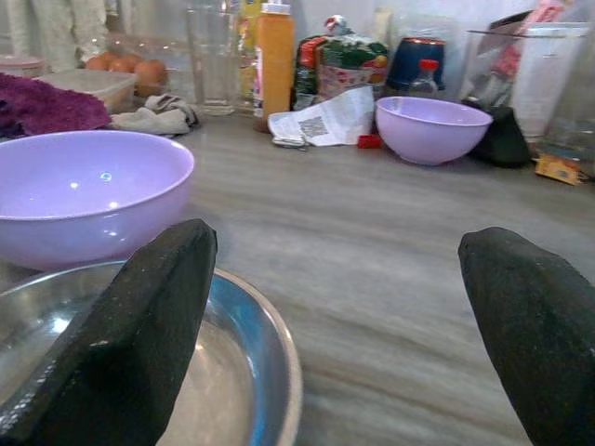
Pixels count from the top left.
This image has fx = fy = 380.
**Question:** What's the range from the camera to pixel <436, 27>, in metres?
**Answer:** 0.532 metres.

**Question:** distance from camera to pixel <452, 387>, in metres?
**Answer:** 0.184 metres.

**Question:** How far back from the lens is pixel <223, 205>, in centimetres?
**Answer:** 34.0 centimetres.

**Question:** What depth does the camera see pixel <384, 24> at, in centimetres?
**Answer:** 55.3 centimetres.

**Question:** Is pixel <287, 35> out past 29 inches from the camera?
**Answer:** No.

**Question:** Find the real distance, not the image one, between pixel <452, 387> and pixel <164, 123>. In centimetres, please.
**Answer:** 44.6 centimetres.

